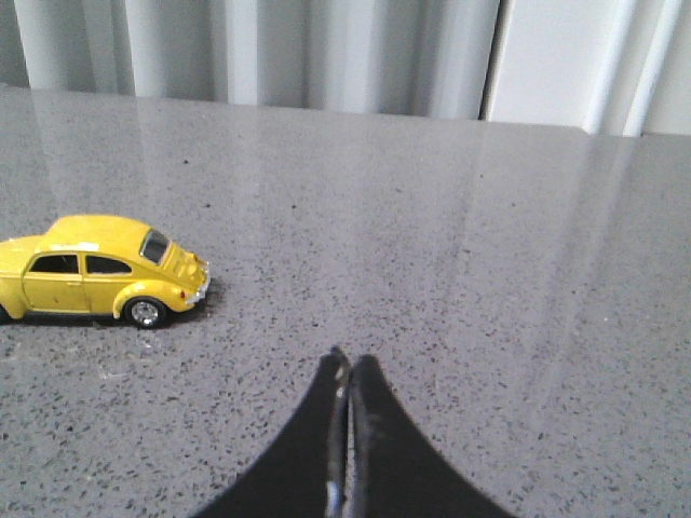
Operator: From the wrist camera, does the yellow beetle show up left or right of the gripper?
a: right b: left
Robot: b
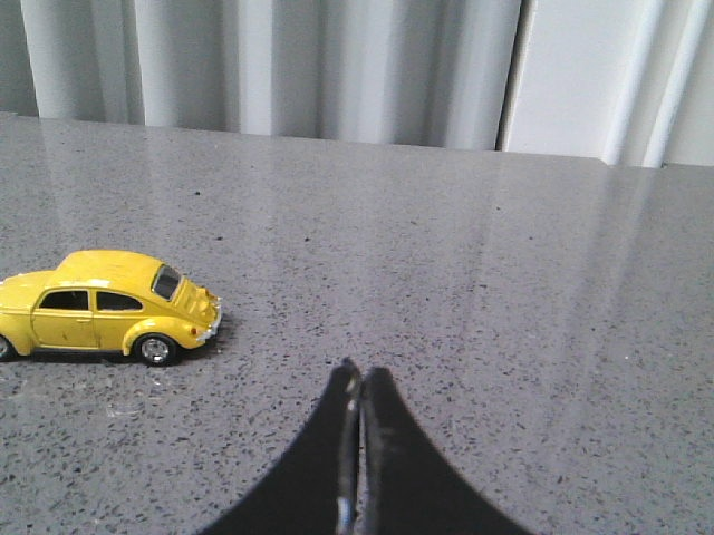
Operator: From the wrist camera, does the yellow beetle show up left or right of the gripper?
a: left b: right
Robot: a
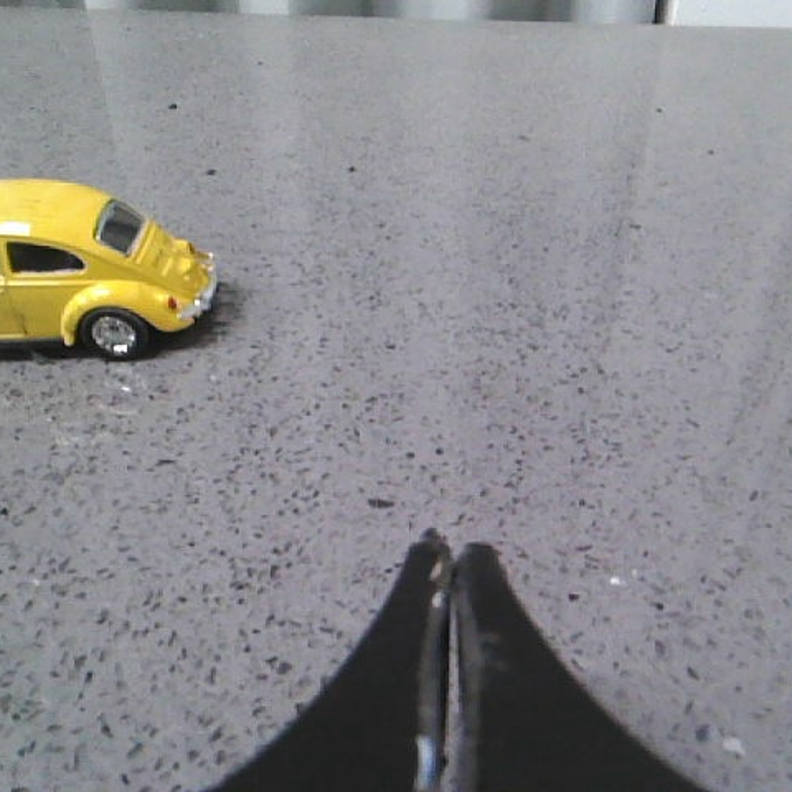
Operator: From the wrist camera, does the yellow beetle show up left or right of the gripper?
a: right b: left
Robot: b
